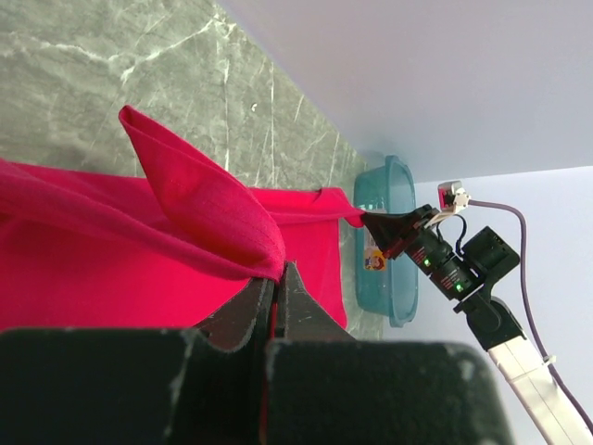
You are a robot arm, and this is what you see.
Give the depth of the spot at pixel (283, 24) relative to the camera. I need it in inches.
around 18.3 inches
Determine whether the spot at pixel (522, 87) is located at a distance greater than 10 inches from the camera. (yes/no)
yes
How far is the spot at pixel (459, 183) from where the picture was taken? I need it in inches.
around 21.6 inches
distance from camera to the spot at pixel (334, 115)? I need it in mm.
around 679 millimeters
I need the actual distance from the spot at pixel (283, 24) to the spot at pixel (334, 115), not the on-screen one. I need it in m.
around 0.238 meters
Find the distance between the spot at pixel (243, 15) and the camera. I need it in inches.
around 17.8 inches
